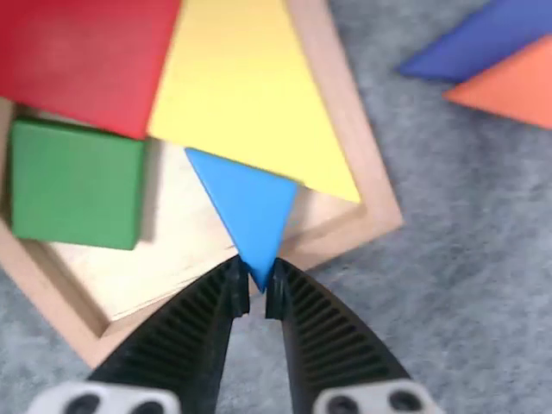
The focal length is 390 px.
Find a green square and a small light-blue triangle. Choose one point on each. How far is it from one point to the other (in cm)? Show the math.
Green square: pixel (78, 181), depth ≈ 12.6 cm
Small light-blue triangle: pixel (251, 208), depth ≈ 12.8 cm
Difference across the image ≈ 5.6 cm
Depth difference = 12.8 − 12.6 = 0.2 cm
Straight-line distance = √(difference across the image² + depth difference²) = √(5.6² + 0.2²) = 5.6 cm
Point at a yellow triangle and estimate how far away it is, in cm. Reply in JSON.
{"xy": [251, 96], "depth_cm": 12.4}
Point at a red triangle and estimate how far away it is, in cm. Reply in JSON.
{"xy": [87, 52], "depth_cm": 11.5}
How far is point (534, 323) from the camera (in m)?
0.18
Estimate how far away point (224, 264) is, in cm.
11.9
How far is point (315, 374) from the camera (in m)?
0.08
